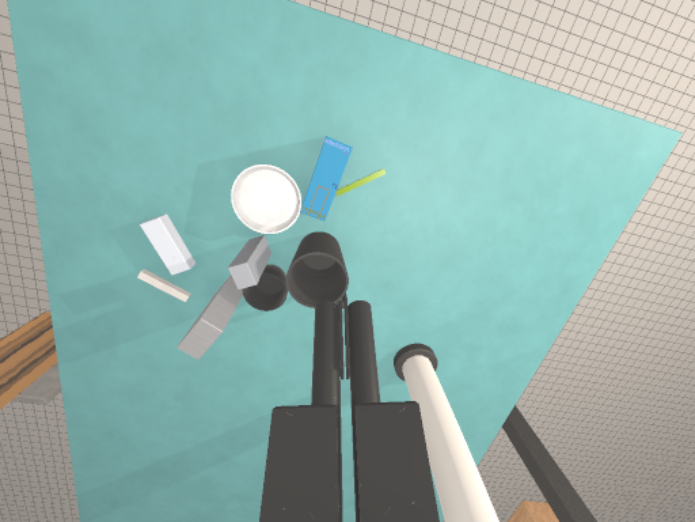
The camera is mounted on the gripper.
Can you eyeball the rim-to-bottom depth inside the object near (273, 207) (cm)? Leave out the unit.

1.3

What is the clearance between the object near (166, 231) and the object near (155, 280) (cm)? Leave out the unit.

3.2

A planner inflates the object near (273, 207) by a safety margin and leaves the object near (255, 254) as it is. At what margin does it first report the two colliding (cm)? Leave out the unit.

0.8

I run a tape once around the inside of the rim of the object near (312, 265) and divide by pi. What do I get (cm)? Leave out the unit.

8.1

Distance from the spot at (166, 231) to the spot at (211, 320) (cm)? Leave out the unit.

17.1

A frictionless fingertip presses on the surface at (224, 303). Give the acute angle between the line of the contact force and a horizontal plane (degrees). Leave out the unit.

0

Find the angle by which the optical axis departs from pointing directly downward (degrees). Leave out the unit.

23

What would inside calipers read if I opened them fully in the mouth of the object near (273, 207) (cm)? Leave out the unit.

10.3

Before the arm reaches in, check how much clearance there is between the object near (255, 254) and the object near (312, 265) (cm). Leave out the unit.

3.9

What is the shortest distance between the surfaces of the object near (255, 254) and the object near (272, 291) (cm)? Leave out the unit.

0.9

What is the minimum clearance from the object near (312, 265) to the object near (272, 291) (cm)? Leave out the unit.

2.7

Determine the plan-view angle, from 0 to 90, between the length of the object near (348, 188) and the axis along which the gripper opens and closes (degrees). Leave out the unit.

23

